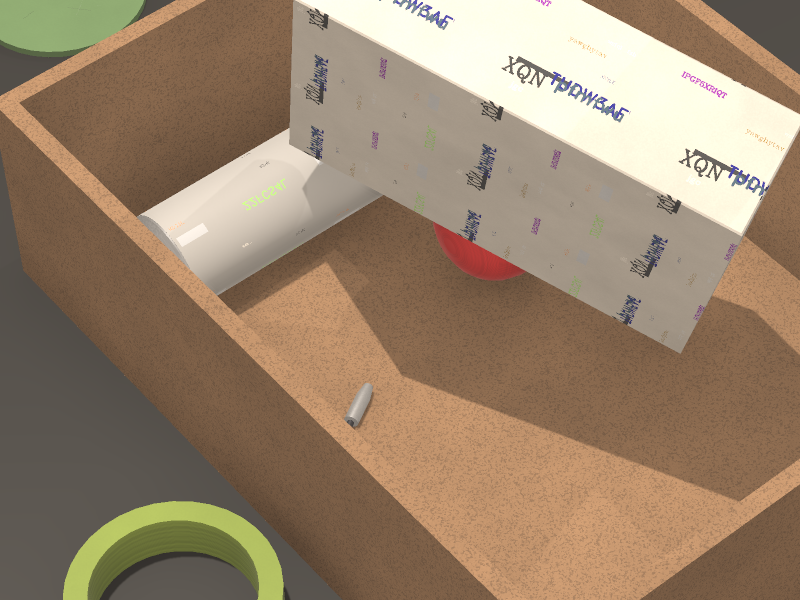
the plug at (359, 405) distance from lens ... 4.1 ft
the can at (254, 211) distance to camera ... 4.2 ft
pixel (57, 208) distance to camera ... 4.0 ft
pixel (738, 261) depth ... 4.3 ft
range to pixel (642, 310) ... 4.0 ft
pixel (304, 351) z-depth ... 4.2 ft
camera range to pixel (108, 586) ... 3.9 ft
